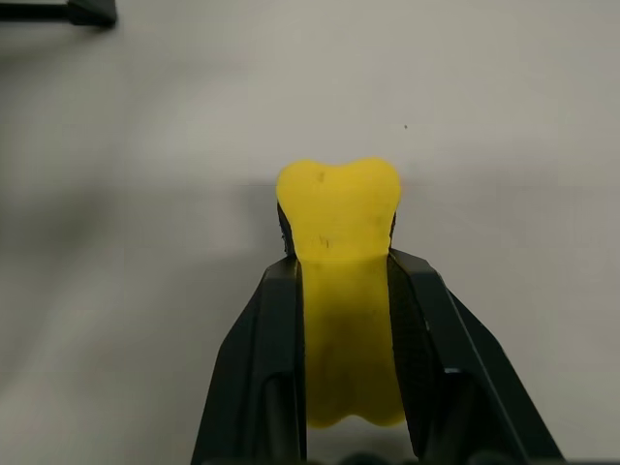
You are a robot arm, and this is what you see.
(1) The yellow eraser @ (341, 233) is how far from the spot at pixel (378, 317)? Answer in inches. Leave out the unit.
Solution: 0.9
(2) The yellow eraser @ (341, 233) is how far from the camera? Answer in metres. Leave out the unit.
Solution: 0.095
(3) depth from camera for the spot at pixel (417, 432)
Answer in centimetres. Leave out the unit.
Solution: 7.2
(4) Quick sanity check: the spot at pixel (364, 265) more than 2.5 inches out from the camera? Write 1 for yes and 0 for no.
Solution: 1
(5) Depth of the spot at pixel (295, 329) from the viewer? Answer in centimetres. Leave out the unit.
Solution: 6.7
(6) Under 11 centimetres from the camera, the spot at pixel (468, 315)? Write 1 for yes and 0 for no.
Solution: 1
